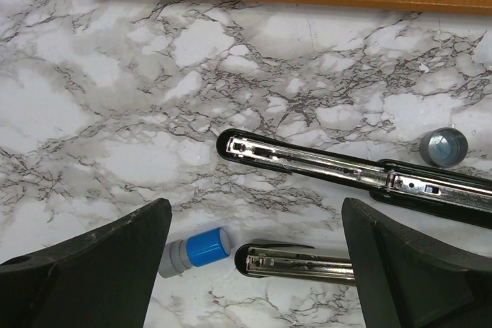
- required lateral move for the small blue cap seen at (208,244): left
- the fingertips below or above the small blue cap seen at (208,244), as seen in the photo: above
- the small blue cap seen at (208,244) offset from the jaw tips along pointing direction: 3.0 centimetres
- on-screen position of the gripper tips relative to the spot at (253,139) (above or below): below
